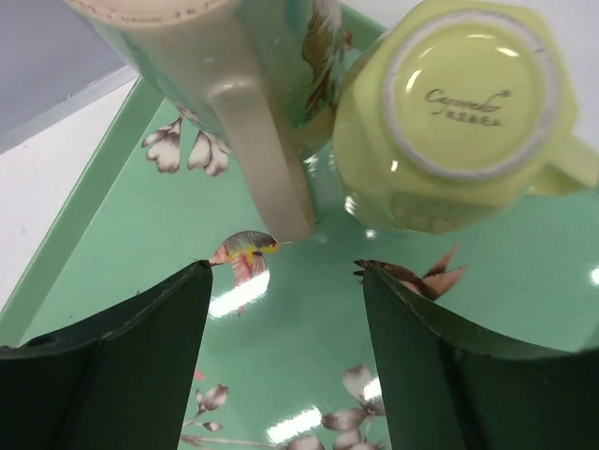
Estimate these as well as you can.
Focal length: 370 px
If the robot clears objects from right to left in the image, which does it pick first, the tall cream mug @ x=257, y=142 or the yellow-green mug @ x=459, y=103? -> The yellow-green mug.
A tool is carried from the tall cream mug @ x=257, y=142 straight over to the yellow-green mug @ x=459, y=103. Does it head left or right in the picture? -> Right.
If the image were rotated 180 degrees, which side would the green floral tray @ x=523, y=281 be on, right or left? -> Left.
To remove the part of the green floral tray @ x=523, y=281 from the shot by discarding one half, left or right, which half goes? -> Right.
